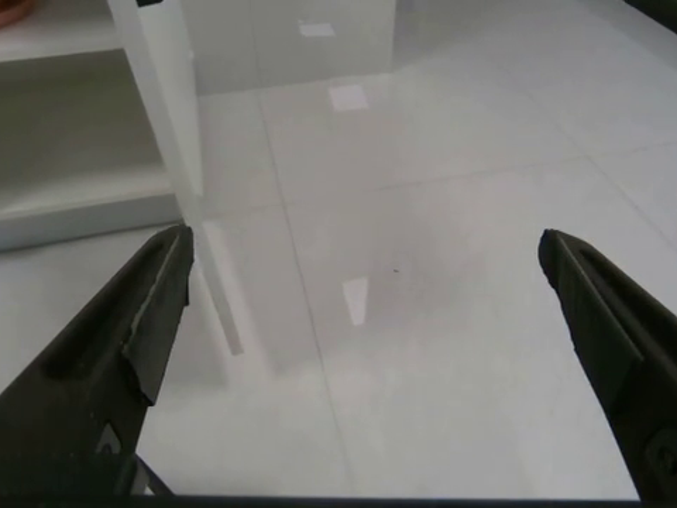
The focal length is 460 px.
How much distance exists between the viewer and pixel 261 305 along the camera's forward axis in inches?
32.13

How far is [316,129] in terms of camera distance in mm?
1114

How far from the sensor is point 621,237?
90.1cm

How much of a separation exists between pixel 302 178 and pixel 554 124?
2.085 ft

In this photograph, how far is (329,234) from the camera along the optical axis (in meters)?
0.912

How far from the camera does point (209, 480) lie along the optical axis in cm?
64.0

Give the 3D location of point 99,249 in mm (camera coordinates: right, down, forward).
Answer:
(-474, -10, 905)

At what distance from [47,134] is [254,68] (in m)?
0.511

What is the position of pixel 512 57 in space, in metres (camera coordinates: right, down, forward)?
(0.500, -0.566, 1.314)

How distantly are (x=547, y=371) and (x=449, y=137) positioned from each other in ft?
1.946

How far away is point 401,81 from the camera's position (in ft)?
4.065

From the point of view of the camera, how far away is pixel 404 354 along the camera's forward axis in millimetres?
754

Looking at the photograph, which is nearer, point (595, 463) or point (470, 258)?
point (595, 463)

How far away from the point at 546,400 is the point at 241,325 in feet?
1.649

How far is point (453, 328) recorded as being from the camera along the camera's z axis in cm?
78.2

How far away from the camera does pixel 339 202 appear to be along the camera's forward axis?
965 millimetres

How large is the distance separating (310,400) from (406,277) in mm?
285

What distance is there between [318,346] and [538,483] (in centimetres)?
37.3

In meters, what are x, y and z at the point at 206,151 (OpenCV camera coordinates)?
(-0.307, -0.239, 1.069)

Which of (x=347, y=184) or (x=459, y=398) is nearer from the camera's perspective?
(x=459, y=398)

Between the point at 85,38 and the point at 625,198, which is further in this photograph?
the point at 625,198
